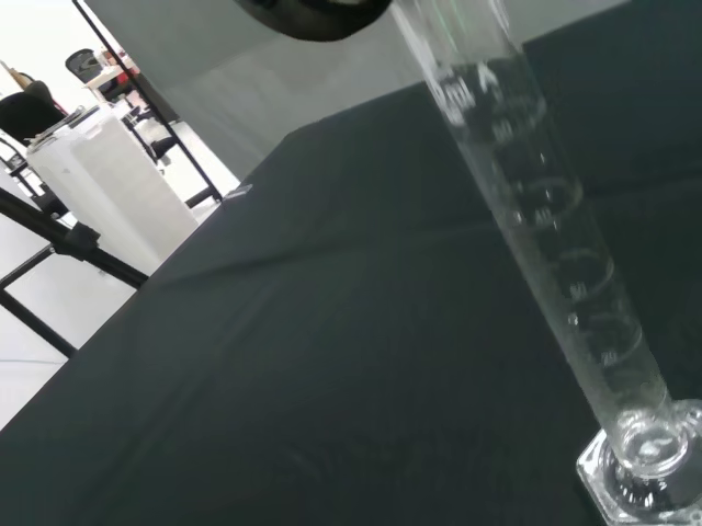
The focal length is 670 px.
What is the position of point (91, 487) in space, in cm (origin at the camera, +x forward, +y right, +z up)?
(47.4, -18.4, -15.7)

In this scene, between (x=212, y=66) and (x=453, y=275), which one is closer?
(x=453, y=275)

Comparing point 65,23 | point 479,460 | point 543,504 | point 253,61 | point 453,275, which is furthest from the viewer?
point 65,23

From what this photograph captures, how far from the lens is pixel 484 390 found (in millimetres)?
350

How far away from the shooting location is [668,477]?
24.7 cm

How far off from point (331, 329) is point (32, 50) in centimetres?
720.1

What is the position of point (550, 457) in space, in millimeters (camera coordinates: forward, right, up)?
(296, 86, -85)

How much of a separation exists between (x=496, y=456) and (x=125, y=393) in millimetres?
363

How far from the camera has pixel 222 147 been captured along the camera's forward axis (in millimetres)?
2338

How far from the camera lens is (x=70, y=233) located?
764 mm

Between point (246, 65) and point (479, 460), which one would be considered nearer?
point (479, 460)

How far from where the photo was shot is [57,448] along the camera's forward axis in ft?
1.805

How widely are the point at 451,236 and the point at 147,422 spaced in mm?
268

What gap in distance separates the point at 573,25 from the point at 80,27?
24.028 feet

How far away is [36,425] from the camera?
0.608m

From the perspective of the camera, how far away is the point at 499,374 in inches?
13.90

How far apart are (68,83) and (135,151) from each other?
15.361 feet

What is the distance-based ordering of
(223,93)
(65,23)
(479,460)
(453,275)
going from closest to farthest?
(479,460), (453,275), (223,93), (65,23)

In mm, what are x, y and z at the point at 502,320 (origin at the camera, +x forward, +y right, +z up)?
(387, 86, -33)

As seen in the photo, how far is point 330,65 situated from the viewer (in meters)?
1.677

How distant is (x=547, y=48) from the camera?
2.332ft

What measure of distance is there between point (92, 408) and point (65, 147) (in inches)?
88.91

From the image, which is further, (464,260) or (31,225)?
(31,225)
